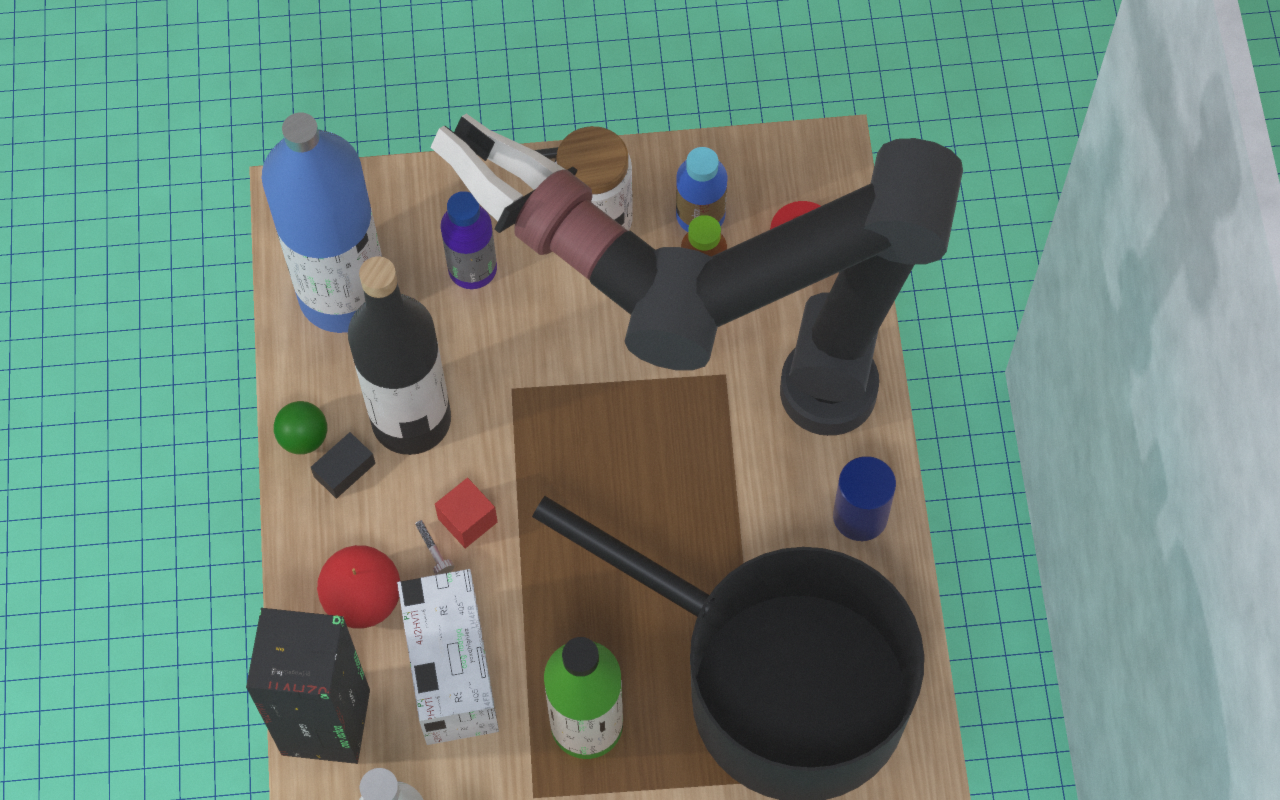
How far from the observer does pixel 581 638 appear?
198.3 cm

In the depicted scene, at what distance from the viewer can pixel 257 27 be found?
3273 mm

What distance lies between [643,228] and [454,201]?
8.56 inches

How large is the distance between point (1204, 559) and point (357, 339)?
2.553ft

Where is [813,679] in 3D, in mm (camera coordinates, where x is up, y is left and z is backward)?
(-251, -156, -2170)

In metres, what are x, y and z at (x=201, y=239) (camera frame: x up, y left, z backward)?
(0.208, 0.569, -3.141)

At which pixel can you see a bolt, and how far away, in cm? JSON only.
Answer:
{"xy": [434, 551], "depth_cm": 221.4}

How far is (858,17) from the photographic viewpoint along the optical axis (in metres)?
3.273

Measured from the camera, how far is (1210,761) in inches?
86.91

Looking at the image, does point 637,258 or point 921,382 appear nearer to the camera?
point 637,258

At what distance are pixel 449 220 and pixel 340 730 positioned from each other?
49.4cm

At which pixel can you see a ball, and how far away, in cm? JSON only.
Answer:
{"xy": [300, 427], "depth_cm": 222.7}

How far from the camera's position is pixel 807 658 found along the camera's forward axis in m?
2.178

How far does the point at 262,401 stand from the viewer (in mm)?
2291

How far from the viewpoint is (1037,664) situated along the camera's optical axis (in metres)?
2.900

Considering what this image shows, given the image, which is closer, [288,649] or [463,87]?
[288,649]

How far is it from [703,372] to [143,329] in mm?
1053

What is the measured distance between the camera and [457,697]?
2091 millimetres

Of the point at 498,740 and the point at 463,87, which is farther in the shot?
the point at 463,87
